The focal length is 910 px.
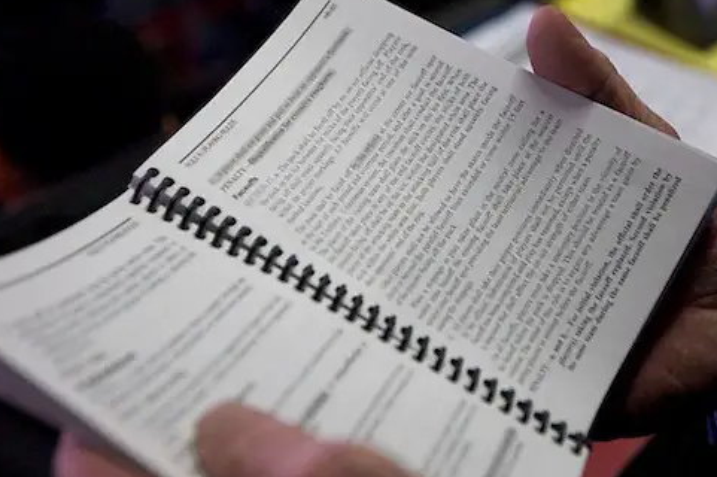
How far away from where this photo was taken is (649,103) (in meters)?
1.04

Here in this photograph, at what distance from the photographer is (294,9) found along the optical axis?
57 centimetres

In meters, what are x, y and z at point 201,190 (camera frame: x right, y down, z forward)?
(-0.09, -0.03, 0.49)

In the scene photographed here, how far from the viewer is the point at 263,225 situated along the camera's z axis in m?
0.48

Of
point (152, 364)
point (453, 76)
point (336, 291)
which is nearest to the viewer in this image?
point (152, 364)

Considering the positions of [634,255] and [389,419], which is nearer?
[389,419]

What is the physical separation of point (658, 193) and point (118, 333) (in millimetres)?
324

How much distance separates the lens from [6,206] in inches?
48.4

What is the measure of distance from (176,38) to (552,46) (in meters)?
2.12

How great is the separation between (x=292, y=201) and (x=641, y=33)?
825mm

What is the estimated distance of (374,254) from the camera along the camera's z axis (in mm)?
492

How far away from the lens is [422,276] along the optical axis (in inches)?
19.3

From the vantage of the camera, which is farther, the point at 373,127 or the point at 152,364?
the point at 373,127

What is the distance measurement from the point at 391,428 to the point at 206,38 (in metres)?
2.06

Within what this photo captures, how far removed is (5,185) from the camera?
1171 millimetres

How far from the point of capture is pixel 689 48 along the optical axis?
115cm

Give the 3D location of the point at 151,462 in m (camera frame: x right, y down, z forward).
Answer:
(-0.08, 0.09, 0.36)

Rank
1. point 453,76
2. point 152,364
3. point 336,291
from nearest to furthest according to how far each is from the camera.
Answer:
point 152,364
point 336,291
point 453,76

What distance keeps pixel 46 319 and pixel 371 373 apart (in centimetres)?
15

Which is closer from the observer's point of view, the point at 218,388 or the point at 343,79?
the point at 218,388

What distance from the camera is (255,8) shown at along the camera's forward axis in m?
2.29

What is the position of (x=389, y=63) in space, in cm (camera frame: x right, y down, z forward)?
(2, -11, 56)

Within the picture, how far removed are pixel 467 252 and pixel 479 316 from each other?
0.04 metres
